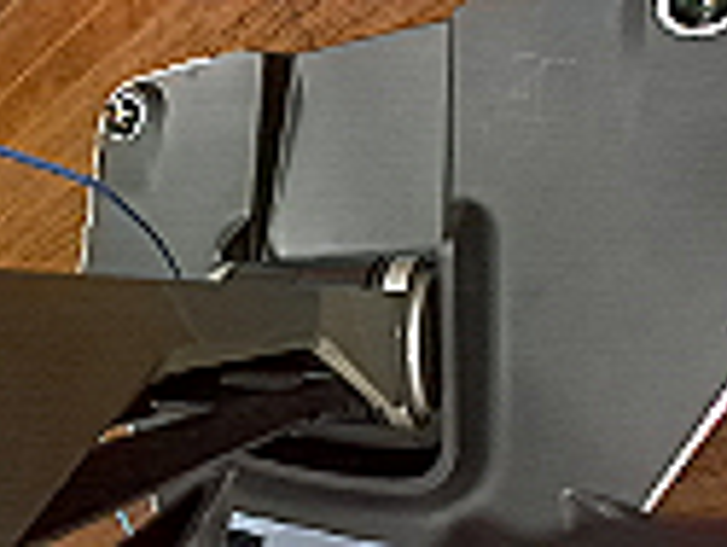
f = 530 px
Operator: What's the camera's distance to pixel (491, 404), in centimeters?
Robot: 38.5cm
Operator: What's the distance to pixel (555, 410) from the camera position, in centimeters?
Robot: 37.7cm
Operator: How much is the distance from pixel (380, 491) to pixel (491, 404), in centimeters?
Robot: 10.0cm
Operator: Say the depth of pixel (514, 340). (Unit: centimeters)
Robot: 39.1cm
Operator: Could you estimate how much farther pixel (520, 264) is from the camera than pixel (49, 322), in centimeters?
Robot: 27.4cm
